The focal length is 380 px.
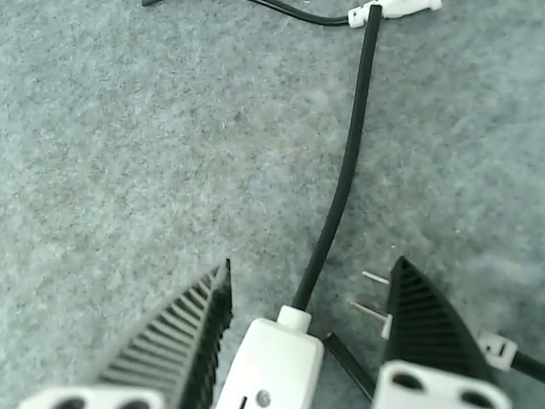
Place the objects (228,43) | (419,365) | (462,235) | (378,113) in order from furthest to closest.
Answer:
(228,43) → (378,113) → (462,235) → (419,365)

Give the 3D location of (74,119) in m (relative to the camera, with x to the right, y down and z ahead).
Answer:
(-0.109, -0.048, 0.215)

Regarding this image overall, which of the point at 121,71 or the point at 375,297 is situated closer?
the point at 375,297

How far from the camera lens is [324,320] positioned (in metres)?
0.155

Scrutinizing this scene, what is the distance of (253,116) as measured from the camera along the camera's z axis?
0.186 metres

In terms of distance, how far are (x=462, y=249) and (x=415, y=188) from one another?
0.029m

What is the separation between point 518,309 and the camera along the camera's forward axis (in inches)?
5.44

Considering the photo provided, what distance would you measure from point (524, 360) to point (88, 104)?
0.761 ft

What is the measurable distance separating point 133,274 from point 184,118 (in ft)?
0.266

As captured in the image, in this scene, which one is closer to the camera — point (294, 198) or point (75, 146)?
point (294, 198)

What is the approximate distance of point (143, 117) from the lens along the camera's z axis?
0.203m

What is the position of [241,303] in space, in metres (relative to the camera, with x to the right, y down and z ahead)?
(-0.012, 0.042, 0.165)

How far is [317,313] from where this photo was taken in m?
0.156

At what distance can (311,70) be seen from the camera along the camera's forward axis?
0.183 metres

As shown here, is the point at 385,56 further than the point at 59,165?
No

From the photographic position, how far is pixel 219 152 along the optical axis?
186 millimetres

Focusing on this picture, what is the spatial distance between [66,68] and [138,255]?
126 millimetres

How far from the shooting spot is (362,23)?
0.180 metres

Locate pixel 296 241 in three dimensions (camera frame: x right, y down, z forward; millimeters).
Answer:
(11, 16, 165)

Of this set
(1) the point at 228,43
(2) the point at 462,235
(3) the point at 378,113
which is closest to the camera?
(2) the point at 462,235

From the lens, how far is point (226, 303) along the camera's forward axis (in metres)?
0.113

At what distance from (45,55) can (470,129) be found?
0.239 metres

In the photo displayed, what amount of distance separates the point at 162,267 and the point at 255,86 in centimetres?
9.8
